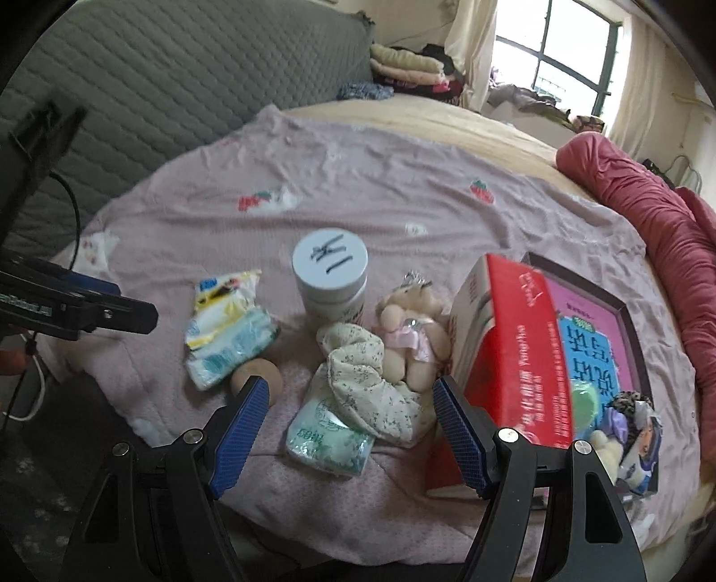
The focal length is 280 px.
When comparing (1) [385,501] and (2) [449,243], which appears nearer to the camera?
(1) [385,501]

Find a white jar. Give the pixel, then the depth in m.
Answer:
(330, 273), 0.168 m

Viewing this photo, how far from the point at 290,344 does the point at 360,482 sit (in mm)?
129

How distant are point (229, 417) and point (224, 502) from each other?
0.171 metres

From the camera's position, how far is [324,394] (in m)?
0.186

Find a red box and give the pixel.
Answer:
(515,349)

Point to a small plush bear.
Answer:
[412,340]

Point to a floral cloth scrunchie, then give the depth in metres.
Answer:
[367, 381], 0.176 metres

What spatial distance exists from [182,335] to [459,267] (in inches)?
12.59

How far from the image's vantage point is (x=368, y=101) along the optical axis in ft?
3.436

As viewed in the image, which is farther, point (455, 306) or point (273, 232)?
point (273, 232)

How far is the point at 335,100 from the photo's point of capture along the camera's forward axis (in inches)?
39.64

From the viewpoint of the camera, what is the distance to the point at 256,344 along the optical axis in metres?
0.187

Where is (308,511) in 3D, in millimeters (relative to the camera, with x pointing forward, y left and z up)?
(161, 33, -152)

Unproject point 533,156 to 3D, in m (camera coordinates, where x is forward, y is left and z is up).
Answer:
(0.849, -0.757, 0.630)

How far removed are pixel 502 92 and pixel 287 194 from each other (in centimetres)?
283.6

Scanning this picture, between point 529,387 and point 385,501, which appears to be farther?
point 385,501

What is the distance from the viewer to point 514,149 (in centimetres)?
82.6

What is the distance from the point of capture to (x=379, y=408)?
17.0 centimetres

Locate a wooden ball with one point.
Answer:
(262, 374)

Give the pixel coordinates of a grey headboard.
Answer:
(179,67)

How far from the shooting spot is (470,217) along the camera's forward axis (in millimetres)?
403

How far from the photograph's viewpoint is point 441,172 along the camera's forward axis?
49.1 centimetres
